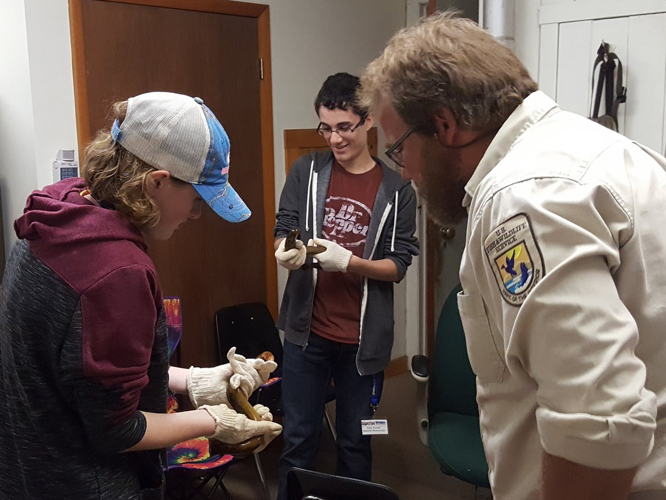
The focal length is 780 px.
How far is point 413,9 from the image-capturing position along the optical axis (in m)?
4.45

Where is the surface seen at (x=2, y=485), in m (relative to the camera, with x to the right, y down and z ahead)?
(-0.57, 0.41, 1.37)

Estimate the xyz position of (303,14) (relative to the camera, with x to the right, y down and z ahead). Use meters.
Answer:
(-0.15, -1.17, 3.87)

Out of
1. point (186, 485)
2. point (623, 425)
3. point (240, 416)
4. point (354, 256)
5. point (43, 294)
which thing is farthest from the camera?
point (186, 485)

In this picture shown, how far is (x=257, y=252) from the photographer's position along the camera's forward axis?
377 cm

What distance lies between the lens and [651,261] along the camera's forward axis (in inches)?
40.0

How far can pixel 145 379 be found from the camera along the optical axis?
1.25 m

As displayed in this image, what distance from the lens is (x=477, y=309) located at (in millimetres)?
1121

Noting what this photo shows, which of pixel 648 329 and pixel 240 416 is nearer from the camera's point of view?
pixel 648 329

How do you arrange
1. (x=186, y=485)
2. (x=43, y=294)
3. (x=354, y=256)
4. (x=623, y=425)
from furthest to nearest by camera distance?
1. (x=186, y=485)
2. (x=354, y=256)
3. (x=43, y=294)
4. (x=623, y=425)

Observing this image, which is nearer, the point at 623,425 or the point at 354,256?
the point at 623,425

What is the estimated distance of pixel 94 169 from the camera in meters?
1.32

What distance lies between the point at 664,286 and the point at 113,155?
880 millimetres

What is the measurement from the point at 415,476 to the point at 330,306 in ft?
3.66

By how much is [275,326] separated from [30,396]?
2.40 metres

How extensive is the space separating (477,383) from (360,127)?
1.76m

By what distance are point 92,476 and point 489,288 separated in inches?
28.9

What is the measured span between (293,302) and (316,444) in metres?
0.51

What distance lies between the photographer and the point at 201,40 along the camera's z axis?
3.41m

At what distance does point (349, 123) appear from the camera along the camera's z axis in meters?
2.77

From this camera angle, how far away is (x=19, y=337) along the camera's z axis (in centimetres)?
125

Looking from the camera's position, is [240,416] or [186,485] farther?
[186,485]

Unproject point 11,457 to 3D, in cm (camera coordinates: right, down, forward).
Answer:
(-54, 35, 134)
